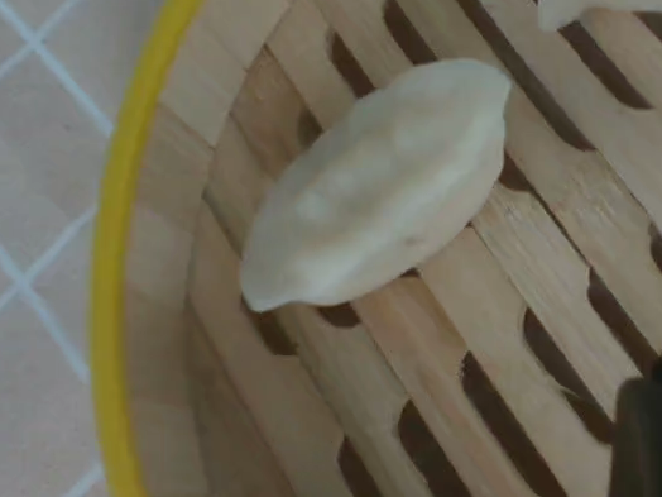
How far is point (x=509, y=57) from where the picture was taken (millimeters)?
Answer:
Approximately 225 mm.
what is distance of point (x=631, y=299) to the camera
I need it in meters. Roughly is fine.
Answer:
Roughly 0.21 m.
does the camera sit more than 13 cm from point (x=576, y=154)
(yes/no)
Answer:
yes
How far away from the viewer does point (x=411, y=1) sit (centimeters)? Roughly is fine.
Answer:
23 cm or so.
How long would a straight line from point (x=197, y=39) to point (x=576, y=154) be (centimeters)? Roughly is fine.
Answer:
I'd say 8 cm.
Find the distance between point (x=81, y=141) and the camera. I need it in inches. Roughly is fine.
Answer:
It's 11 in away.
